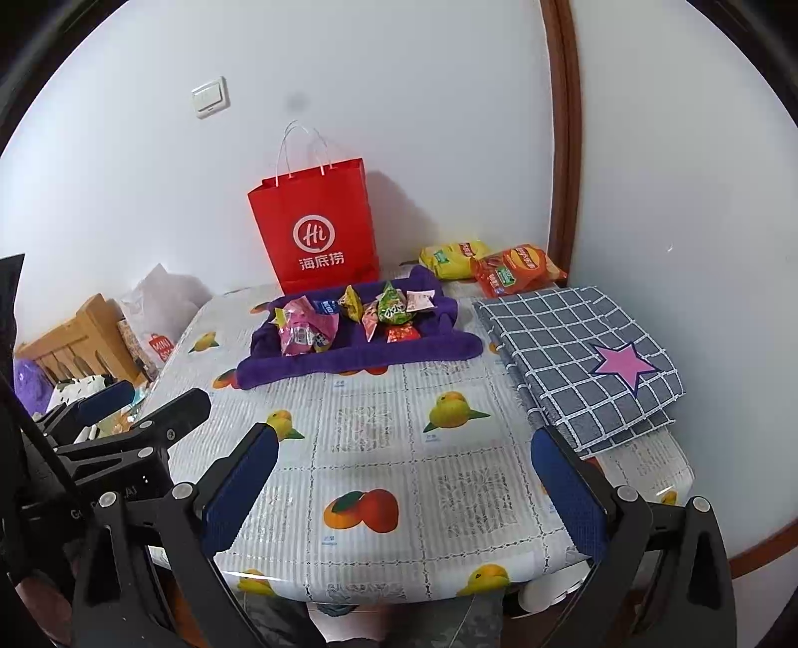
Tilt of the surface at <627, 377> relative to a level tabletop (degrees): 4
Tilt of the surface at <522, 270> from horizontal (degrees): 30
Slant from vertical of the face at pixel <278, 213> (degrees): 5
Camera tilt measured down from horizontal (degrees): 36
